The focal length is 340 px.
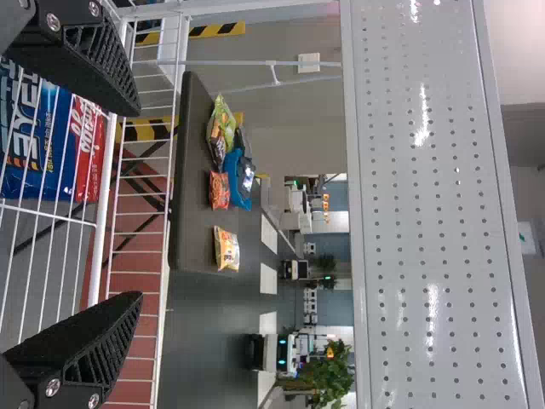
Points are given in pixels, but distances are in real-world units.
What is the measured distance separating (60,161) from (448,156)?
19.52 inches

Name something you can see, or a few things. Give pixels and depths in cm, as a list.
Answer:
- perforated white panel (434,204): 39.5 cm
- dark table (196,170): 130.1 cm

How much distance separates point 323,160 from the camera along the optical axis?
2.194 metres

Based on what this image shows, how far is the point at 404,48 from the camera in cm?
44.9

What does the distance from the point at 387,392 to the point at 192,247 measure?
99.0 centimetres

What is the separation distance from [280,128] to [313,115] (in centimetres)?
19.6

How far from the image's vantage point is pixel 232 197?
168.7 centimetres

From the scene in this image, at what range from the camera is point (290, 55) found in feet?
6.142

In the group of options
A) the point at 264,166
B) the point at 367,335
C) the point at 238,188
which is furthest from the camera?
the point at 264,166

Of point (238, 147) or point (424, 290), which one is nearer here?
point (424, 290)

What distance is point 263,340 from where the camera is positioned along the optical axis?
15.910ft

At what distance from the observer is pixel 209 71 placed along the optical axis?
1.932m

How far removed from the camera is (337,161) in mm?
2205

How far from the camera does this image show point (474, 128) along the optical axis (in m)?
0.413

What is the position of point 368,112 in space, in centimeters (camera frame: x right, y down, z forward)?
(11.9, -11.7, 43.5)

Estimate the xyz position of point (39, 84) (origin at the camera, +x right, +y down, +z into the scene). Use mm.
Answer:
(-295, -147, 414)

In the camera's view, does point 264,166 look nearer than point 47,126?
No

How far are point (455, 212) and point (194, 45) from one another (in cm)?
205.9
